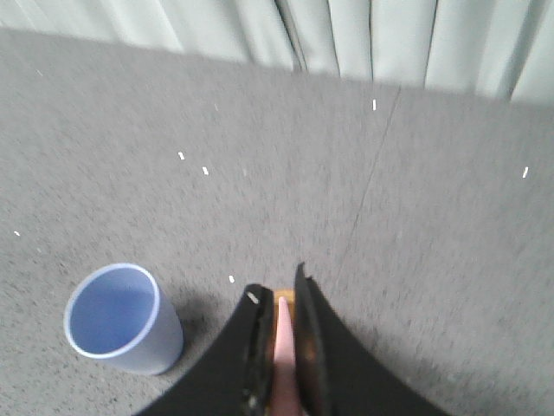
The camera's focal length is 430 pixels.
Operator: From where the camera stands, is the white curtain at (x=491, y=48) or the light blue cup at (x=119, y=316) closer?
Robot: The light blue cup
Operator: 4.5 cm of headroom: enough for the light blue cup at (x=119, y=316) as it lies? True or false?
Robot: False
